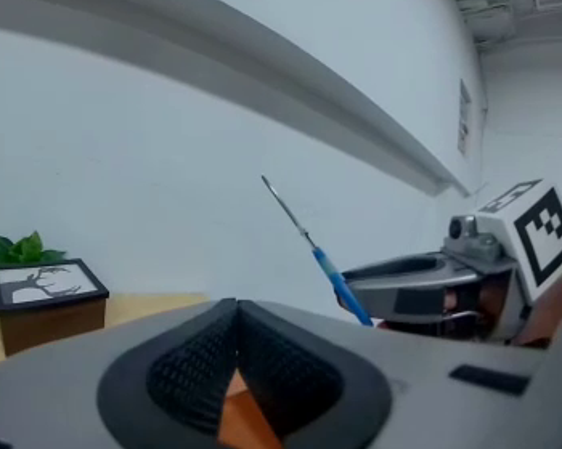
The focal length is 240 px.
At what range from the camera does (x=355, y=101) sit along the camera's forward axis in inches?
31.99

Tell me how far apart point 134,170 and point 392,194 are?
126.1 centimetres

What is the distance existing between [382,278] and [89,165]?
0.61 m

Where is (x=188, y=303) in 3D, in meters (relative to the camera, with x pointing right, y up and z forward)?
(-0.259, -0.238, 0.667)

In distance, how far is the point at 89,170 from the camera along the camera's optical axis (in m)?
0.45

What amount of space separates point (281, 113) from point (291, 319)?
0.74 m

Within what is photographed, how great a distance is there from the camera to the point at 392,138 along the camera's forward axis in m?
1.13

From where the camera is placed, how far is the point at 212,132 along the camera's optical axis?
61.0 centimetres

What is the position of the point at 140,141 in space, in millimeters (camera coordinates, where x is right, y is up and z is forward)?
(-342, 197, 503)

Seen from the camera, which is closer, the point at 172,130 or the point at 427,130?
the point at 172,130

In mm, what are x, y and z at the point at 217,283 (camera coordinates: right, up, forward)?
(-200, -194, 766)

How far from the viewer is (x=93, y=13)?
32.4cm

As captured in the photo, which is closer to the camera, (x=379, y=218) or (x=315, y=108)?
(x=315, y=108)

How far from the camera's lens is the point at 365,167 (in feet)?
3.55

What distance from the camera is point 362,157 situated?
104.8 cm

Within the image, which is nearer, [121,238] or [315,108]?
[121,238]

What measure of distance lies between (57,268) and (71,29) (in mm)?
560

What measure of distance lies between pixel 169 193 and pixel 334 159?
2.104 ft

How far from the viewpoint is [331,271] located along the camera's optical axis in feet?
0.63

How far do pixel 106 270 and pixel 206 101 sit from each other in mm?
535

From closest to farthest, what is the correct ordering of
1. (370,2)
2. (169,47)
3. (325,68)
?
1. (169,47)
2. (325,68)
3. (370,2)

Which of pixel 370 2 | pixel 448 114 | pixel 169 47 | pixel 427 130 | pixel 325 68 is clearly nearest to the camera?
pixel 169 47

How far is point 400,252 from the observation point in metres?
1.56
